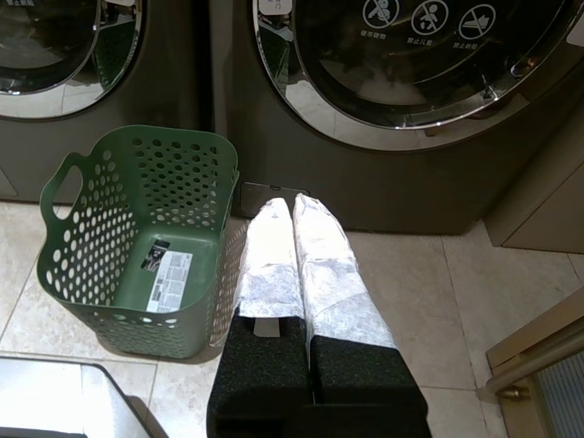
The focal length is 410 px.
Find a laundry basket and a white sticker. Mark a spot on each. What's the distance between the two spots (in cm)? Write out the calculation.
Laundry basket: at (129, 263), depth ≈ 94.0 cm
White sticker: at (174, 266), depth ≈ 95.5 cm
Offset in the image plane ≈ 10.1 cm
Depth offset = 95.5 − 94.0 = 1.5 cm
Total distance = √(offset in the image plane² + depth offset²) = √(10.1² + 1.5²) = 10.2 cm
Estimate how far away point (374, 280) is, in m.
0.98
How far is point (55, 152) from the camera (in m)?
0.88
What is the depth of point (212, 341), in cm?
84.8
